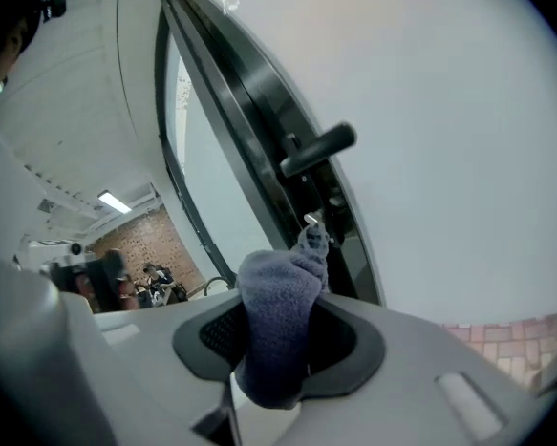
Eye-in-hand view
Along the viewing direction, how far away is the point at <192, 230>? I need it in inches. 90.1 in
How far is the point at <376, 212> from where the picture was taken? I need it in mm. 189 mm
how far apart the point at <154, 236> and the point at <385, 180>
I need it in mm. 4128 mm
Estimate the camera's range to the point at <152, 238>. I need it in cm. 281.6 cm
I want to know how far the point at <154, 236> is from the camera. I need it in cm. 284.5 cm
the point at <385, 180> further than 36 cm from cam no
